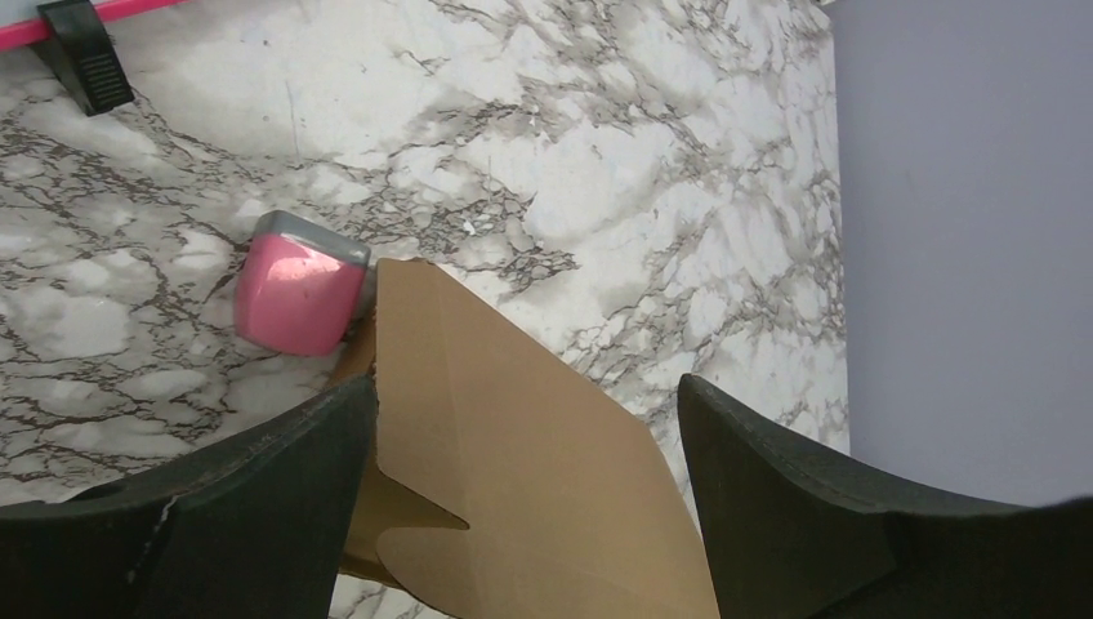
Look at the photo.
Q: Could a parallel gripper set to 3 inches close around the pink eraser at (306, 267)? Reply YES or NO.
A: YES.
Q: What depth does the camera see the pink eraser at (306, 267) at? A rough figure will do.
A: ~0.22 metres.
